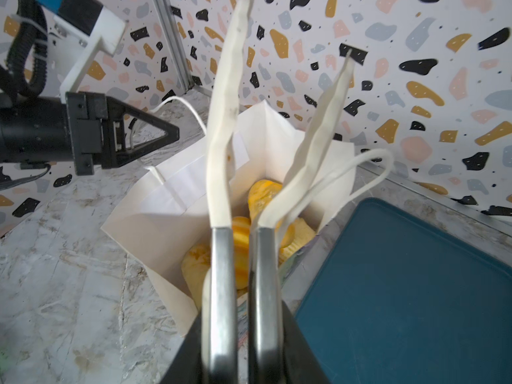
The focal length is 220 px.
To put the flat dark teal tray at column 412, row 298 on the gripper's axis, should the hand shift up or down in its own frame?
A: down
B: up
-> A
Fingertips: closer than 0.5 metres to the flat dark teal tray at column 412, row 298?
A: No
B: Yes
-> B
